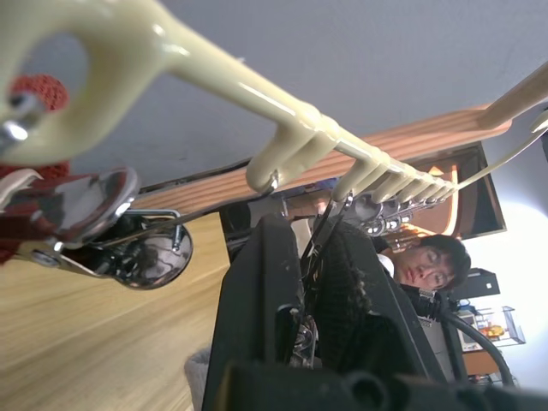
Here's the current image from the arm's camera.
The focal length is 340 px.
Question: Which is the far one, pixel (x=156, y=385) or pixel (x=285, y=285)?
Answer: pixel (x=156, y=385)

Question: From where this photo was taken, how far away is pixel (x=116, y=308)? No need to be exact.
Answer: ~14 inches

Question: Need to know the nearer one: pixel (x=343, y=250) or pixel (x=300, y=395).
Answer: pixel (x=300, y=395)

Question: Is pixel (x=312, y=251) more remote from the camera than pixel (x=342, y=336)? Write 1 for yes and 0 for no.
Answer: 1

